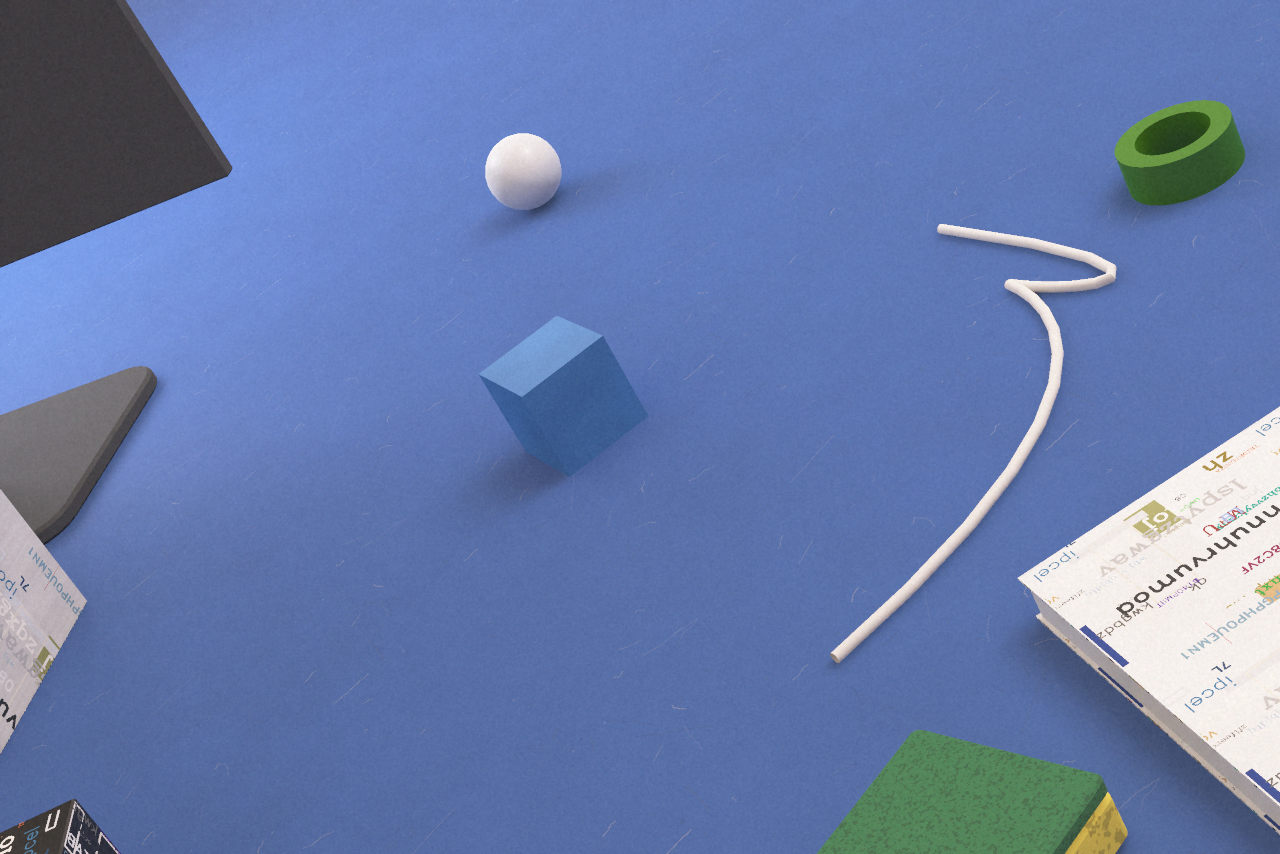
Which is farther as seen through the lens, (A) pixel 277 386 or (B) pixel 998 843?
(A) pixel 277 386

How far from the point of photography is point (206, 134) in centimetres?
100.5

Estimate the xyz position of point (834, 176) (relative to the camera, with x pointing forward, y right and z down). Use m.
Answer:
(0.994, 0.096, -0.124)

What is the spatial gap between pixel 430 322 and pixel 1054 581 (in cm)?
51.4

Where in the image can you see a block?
(564, 395)

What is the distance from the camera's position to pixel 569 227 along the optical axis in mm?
1096

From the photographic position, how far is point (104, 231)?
1494 millimetres

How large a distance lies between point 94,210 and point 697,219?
1.018 ft

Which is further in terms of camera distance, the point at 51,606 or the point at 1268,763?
the point at 51,606

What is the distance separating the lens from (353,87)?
1499mm

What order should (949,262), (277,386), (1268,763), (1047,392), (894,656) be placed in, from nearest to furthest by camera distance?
(1268,763)
(894,656)
(1047,392)
(949,262)
(277,386)

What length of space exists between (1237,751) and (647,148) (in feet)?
2.163

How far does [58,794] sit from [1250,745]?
0.520m

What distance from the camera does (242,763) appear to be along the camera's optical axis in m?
0.806

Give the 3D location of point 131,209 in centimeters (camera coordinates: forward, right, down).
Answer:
(103.3, -26.1, -11.2)

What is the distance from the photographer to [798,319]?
2.928 ft

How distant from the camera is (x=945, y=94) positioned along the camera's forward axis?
3.320 feet

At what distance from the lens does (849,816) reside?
0.584 meters
